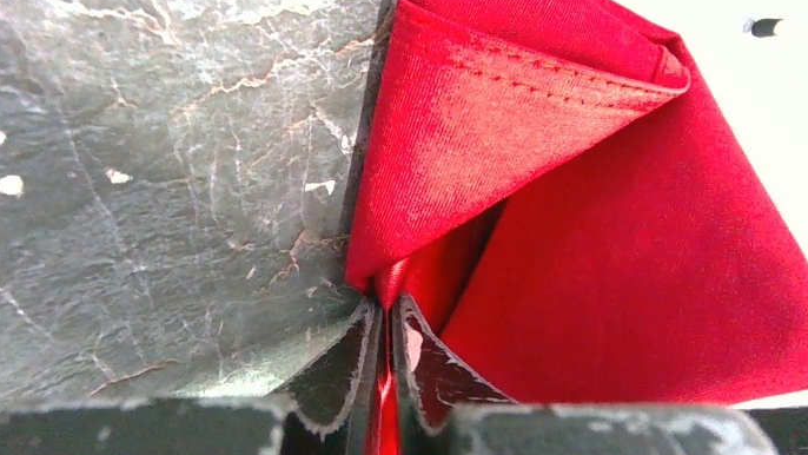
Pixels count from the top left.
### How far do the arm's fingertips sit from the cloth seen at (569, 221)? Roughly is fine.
The gap is 0.06 m.

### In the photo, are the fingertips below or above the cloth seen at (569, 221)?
The fingertips appear below the cloth seen at (569, 221) in the photo.

